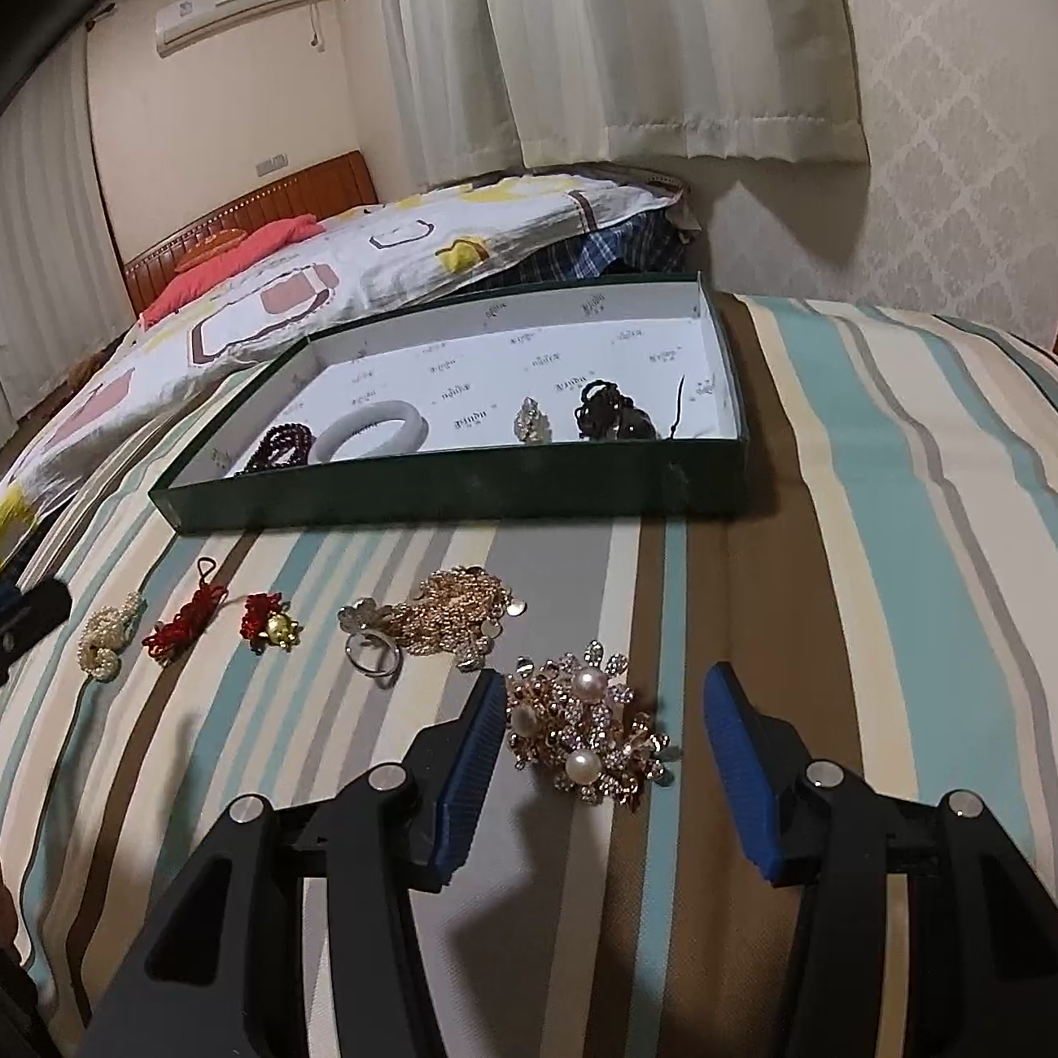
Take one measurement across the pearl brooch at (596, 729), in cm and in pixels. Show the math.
Actual size ~ 4.0 cm
Edges: (511, 751), (652, 716)
Size in pixels = sqrt((652 - 511)**2 + (751 - 716)**2) = 145 px
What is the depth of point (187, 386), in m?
0.476
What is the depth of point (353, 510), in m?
0.201
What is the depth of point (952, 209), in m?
0.437
